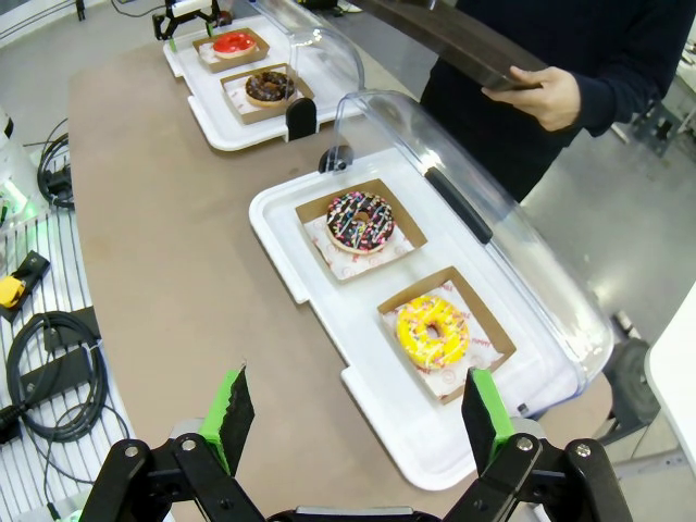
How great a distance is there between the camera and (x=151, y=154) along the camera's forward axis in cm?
59.6

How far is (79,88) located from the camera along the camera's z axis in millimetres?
685

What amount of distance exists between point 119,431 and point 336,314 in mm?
394

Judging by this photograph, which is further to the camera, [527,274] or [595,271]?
[595,271]

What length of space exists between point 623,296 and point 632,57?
167.4cm

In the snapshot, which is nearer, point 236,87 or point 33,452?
point 33,452

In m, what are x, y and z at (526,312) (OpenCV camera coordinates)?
(0.256, 0.062, 0.523)

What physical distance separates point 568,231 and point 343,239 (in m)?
1.787

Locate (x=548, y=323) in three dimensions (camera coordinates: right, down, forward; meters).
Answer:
(0.184, 0.050, 0.327)

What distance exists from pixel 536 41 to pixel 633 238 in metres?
1.997

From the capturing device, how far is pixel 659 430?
126.6 cm

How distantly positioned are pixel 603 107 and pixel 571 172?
2.017m

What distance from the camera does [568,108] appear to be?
402 millimetres

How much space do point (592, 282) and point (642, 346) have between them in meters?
0.673

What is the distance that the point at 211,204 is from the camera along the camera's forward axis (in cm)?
55.9

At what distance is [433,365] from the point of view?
17.42 inches

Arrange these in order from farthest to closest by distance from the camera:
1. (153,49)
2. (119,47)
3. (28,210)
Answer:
(119,47) > (153,49) > (28,210)

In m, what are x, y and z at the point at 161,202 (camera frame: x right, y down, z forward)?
(-0.285, -0.102, 0.551)

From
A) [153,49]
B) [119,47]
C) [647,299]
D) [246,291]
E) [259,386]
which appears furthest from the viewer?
[119,47]

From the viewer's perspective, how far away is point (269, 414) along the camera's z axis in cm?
42.4

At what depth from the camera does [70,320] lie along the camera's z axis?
22.14 inches

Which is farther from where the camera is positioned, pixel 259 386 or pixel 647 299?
pixel 647 299

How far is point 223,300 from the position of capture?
0.487 m
